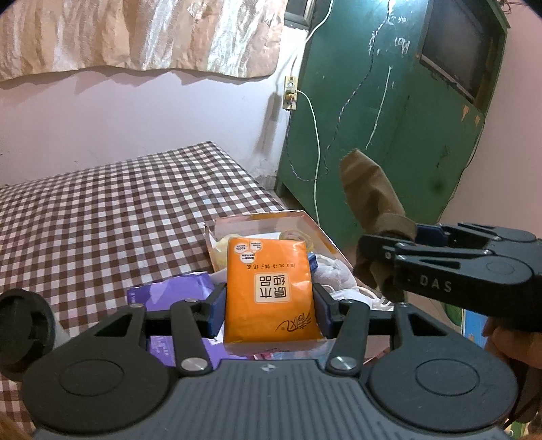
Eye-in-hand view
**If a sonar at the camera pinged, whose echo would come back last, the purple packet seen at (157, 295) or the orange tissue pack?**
the purple packet

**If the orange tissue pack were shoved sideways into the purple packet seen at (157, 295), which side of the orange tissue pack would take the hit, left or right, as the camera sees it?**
left

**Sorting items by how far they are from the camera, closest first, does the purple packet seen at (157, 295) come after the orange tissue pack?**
yes

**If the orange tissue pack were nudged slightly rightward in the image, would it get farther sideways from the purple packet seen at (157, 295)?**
yes

